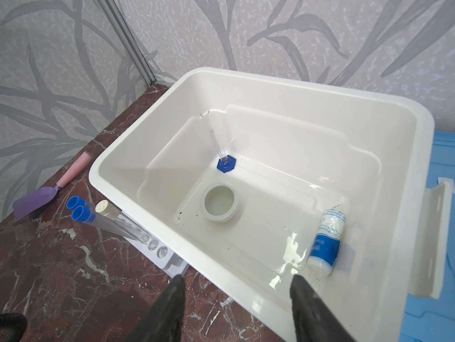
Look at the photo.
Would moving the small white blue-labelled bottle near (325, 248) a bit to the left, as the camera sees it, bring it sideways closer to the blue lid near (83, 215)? yes
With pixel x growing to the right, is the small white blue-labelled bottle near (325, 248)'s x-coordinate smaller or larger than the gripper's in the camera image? larger
